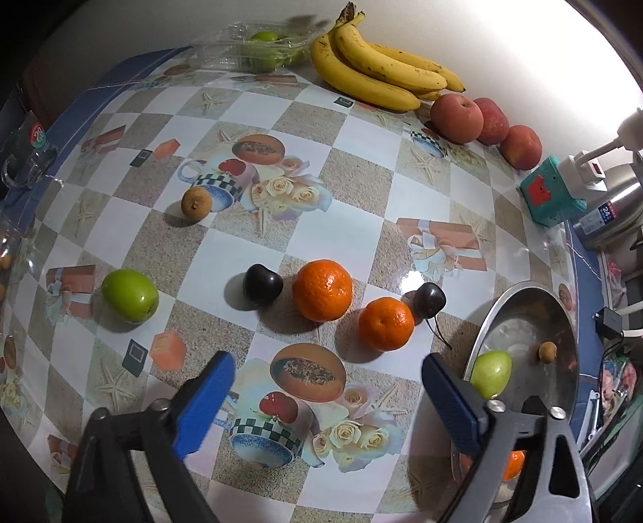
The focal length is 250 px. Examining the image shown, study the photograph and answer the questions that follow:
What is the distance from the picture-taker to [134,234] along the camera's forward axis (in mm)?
163

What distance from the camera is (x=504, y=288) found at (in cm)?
20.8

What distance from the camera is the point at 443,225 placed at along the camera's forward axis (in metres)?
0.213

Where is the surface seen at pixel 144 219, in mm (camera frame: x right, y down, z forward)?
(-159, -56, 168)

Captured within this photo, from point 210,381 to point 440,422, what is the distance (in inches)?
7.06

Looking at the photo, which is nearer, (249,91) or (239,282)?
(239,282)

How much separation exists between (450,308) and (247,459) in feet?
0.653

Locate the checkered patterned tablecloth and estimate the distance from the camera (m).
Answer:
(361, 193), 0.207 m

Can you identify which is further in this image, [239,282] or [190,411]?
[239,282]

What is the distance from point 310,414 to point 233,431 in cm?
5.6

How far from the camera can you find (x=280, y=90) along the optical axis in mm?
232

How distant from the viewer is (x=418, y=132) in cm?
24.8

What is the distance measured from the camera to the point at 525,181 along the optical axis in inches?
10.09

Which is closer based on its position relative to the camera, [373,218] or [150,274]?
[150,274]

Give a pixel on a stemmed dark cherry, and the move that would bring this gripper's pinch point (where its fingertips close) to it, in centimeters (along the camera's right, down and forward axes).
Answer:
(430, 300), offset (7.6, -2.2, 3.8)

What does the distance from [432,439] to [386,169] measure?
9.79 inches

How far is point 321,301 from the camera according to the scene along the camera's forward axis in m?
0.144

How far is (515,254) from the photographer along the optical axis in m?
0.223

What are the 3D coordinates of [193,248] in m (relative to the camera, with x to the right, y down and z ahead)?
(-0.103, -0.027, 0.170)
